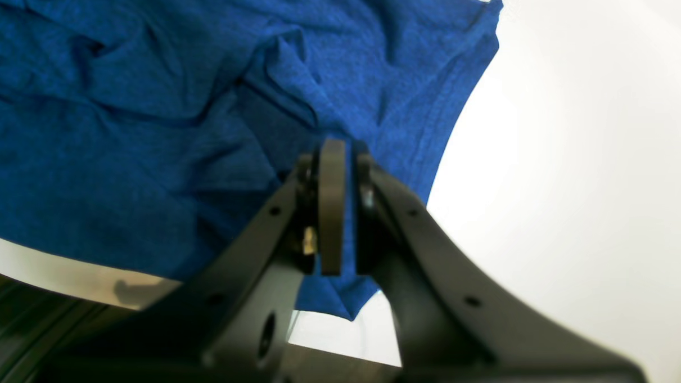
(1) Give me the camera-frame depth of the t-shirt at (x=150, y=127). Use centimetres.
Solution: 17.6 cm
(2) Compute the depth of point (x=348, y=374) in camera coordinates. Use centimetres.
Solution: 24.0 cm
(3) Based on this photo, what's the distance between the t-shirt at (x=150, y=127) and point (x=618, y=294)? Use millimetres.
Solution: 406 mm
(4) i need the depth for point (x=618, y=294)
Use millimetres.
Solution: 283 mm
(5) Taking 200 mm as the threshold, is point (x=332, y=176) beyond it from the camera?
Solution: Nope
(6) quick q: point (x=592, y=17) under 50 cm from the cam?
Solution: Yep
